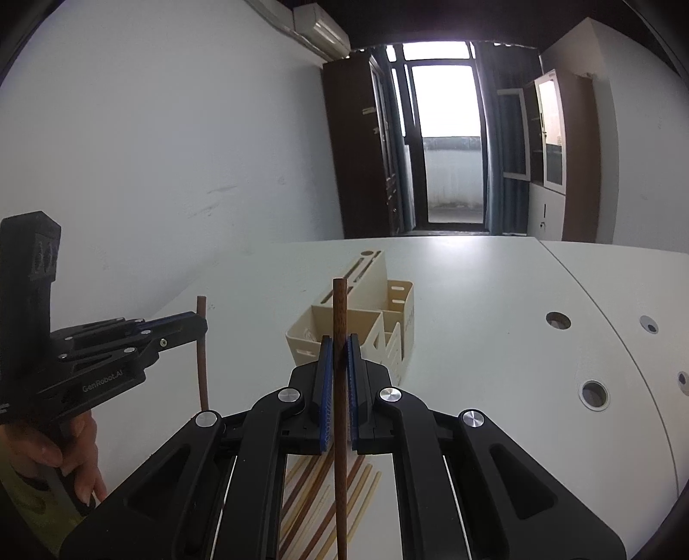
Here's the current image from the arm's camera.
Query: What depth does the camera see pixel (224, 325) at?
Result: 0.55 m.
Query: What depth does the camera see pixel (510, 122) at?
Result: 2.07 m.
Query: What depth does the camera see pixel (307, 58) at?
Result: 1.56 m.
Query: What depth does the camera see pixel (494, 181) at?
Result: 2.52 m.
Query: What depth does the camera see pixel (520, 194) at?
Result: 2.38 m.
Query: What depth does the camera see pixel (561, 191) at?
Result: 1.52 m.
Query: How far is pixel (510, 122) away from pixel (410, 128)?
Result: 1.22 m.
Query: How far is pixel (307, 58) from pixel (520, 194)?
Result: 2.55 m.
